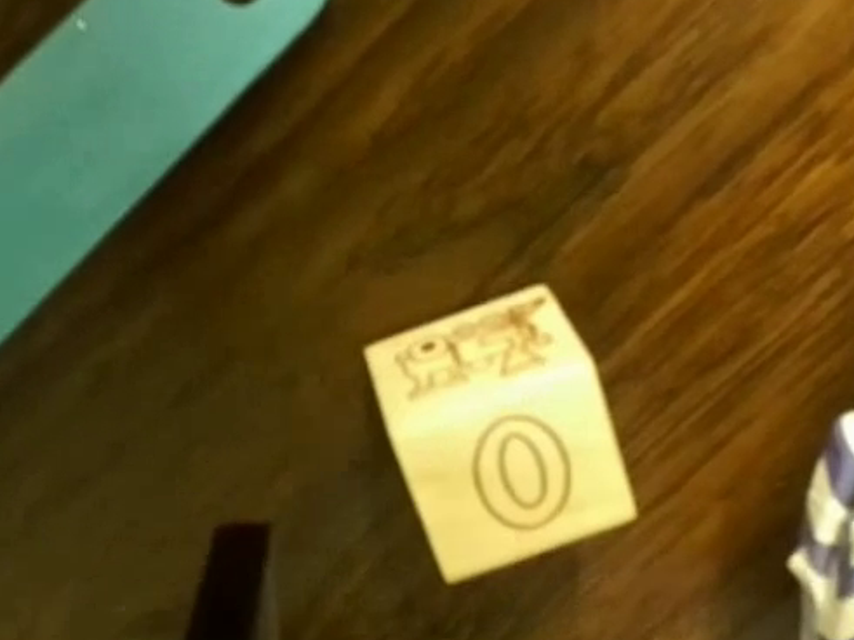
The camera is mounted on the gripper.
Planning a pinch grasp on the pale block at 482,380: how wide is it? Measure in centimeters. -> around 3.1 centimeters
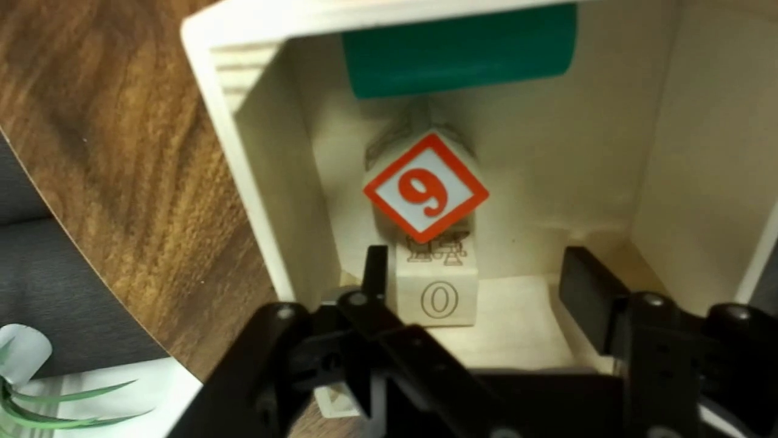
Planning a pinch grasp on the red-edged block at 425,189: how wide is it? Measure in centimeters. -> around 3.2 centimeters
